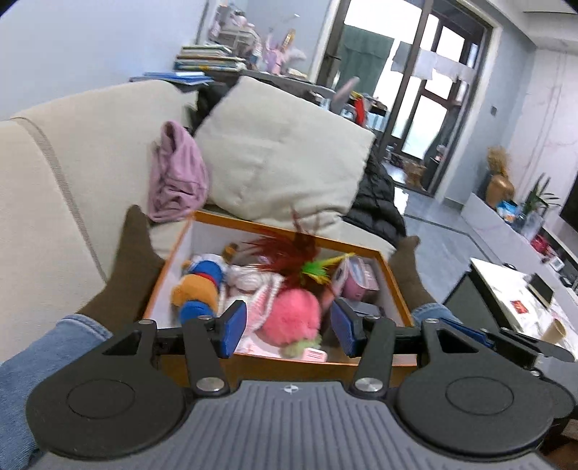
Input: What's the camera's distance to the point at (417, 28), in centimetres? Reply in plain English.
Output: It's about 180.3 cm away.
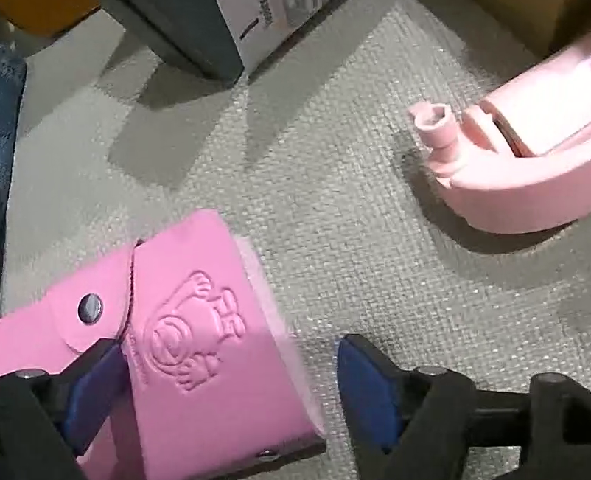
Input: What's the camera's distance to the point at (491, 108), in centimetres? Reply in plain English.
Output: It's about 13.3 cm away.
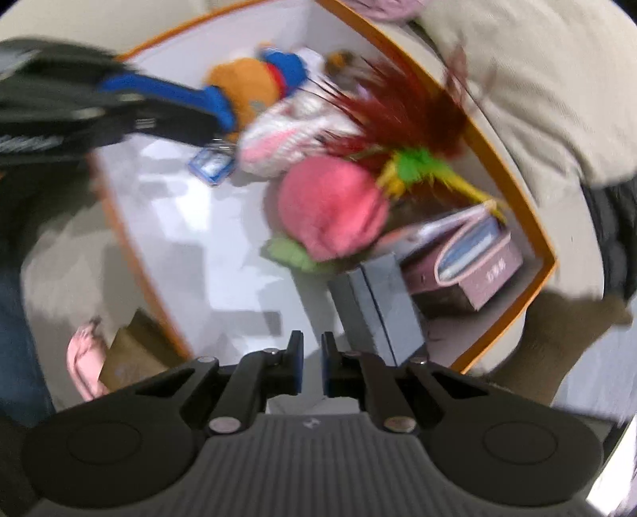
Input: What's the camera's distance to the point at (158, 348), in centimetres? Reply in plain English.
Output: It's about 21.0 cm away.
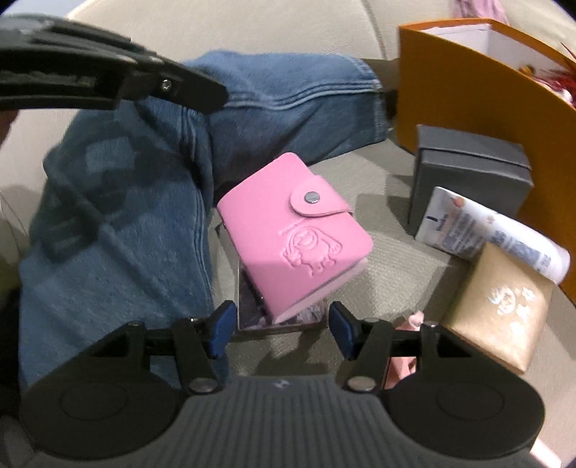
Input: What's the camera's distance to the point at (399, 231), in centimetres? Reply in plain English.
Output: It's about 19.3 cm away.
